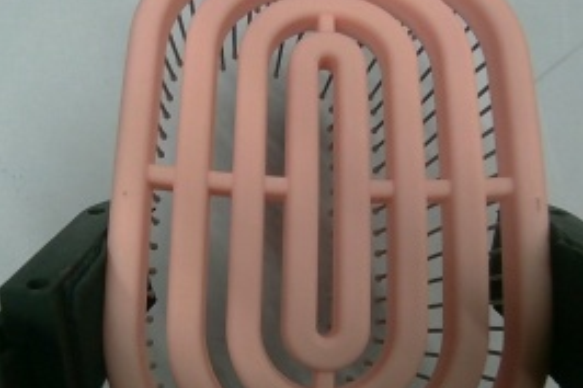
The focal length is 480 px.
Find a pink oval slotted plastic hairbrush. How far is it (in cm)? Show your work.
Position in the image: (353, 299)
Endpoints: (112, 211), (546, 211)
Span in the image = 546 - 112 = 434 px
True span ≈ 6.9 cm
Distance = focal length · true span / span in the image = 480 · 6.9 / 434 = 7.6 cm
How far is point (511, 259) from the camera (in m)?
0.074
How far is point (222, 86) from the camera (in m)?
0.131
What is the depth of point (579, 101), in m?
0.151
